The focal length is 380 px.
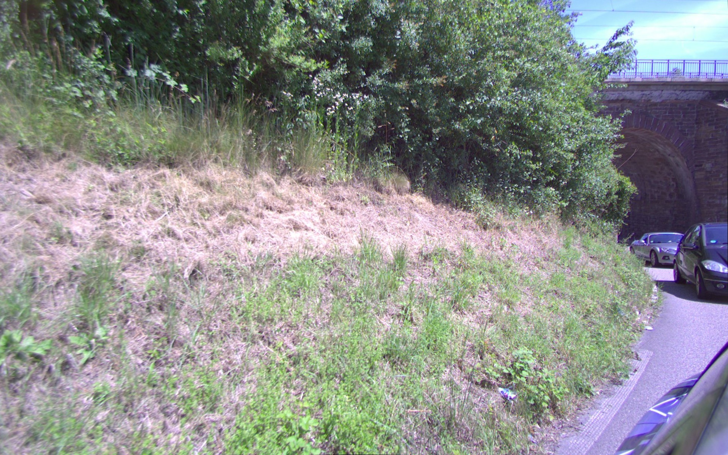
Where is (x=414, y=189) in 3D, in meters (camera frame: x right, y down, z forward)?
(0.88, -0.52, 6.01)

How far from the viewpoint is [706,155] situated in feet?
72.2

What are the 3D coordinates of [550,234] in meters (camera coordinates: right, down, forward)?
(3.94, 0.23, 7.74)

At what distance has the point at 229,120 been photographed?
4.31m

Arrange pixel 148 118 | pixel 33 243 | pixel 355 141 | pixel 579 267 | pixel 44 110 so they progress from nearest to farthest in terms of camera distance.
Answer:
pixel 33 243
pixel 44 110
pixel 148 118
pixel 355 141
pixel 579 267

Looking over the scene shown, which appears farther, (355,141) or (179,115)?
(355,141)

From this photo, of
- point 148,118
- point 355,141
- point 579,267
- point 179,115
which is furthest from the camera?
point 579,267

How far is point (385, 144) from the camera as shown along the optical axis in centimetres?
530

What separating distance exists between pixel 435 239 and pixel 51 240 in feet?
11.9

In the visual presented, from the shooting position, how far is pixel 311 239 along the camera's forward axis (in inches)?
137

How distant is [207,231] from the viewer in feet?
9.40

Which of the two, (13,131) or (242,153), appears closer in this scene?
(13,131)

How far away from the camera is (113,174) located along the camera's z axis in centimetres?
299

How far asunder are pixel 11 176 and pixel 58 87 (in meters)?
0.83

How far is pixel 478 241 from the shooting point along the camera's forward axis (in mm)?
5403

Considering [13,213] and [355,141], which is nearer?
[13,213]

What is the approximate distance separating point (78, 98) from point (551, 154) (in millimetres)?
8841

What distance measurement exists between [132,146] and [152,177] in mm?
377

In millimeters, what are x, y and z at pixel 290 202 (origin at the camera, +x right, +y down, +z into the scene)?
(-708, -204, 3890)

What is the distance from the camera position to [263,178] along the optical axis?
3904mm

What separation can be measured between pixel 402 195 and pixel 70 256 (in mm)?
4094

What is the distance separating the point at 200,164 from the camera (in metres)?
3.68

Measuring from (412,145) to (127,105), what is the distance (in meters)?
3.76
